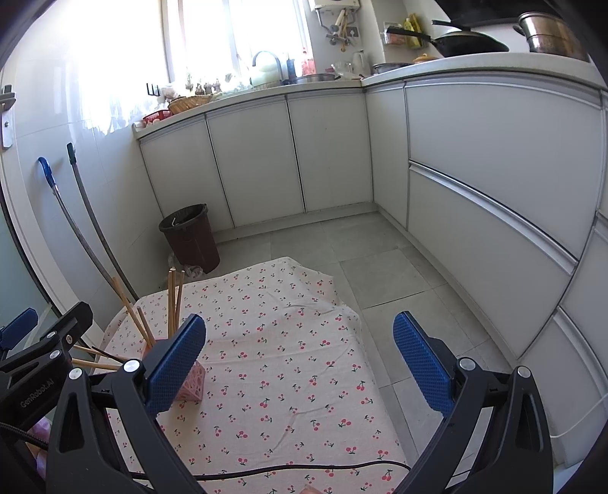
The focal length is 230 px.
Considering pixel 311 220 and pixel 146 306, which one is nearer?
pixel 146 306

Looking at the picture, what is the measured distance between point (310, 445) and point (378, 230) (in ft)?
3.63

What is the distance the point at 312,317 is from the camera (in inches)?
17.75

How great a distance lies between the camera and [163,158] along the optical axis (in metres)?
1.01

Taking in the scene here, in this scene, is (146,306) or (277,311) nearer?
(277,311)

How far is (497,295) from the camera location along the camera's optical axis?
47.0 cm

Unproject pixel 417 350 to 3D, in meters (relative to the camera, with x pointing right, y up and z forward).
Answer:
(0.050, -0.043, 0.085)

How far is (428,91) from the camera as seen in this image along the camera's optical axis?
537 mm

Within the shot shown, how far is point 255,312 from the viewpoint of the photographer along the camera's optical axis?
476 millimetres

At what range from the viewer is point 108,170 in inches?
27.65

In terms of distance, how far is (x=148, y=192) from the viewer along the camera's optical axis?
3.410 feet

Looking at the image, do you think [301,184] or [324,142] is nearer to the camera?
[324,142]

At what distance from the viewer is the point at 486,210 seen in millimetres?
468

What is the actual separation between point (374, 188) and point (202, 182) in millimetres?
947

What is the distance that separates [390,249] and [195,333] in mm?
1057

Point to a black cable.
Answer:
[288,467]

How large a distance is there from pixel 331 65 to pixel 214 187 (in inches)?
43.75

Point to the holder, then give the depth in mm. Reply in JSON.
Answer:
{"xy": [191, 381], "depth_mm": 310}

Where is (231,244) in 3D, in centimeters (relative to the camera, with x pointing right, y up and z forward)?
(-39.6, 3.5, 131.7)
